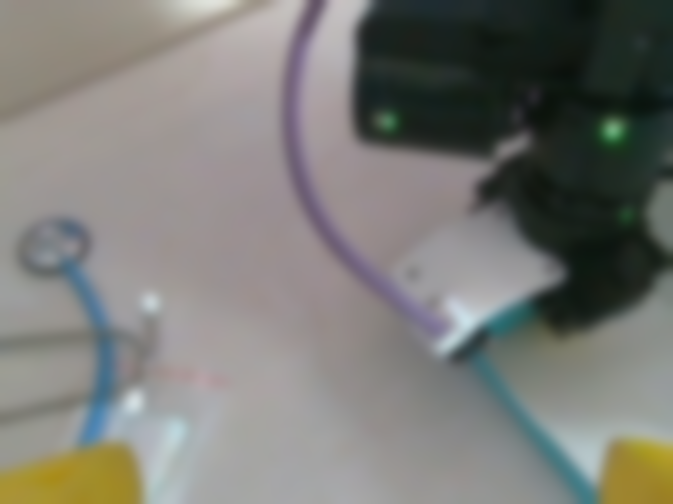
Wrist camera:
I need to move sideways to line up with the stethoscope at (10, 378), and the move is 219 mm to the left.
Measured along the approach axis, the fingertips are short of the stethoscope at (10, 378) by 231 mm.
